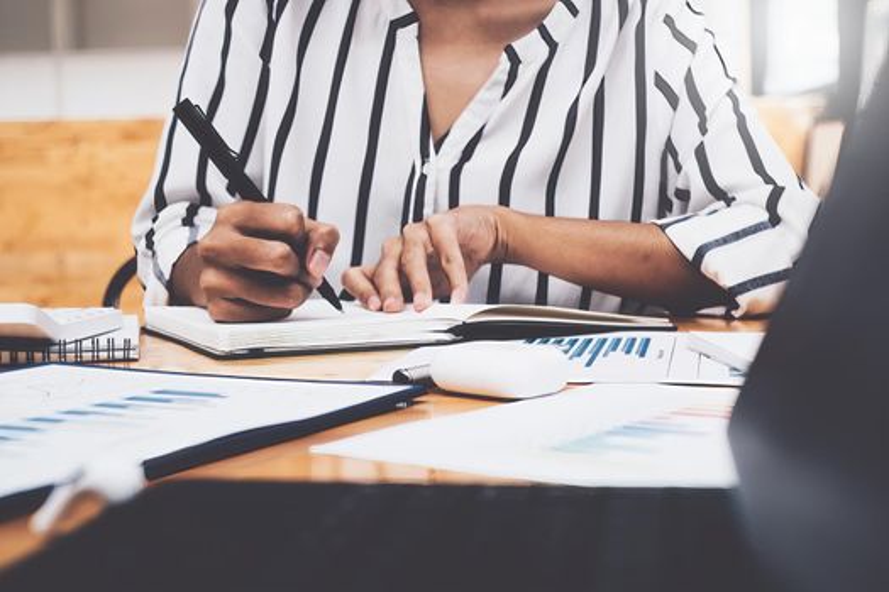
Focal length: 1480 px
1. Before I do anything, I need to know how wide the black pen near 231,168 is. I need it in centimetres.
1.1 centimetres
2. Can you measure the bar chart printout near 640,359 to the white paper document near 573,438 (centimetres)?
17.8 centimetres
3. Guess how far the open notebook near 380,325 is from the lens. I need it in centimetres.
80.0 centimetres
